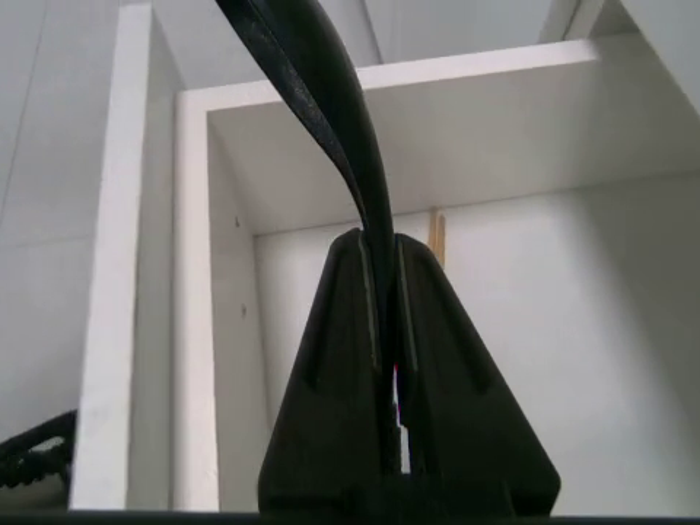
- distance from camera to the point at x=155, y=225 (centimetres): 20.3
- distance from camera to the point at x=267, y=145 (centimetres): 30.1
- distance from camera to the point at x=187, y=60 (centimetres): 103.5
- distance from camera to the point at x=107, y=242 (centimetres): 17.8
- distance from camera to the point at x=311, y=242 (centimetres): 37.6
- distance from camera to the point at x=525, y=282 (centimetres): 36.2
